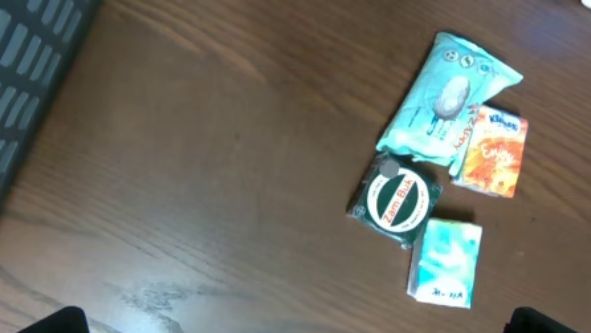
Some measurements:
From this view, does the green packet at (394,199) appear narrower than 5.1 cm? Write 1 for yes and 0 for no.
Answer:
0
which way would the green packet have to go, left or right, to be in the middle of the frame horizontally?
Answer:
Left
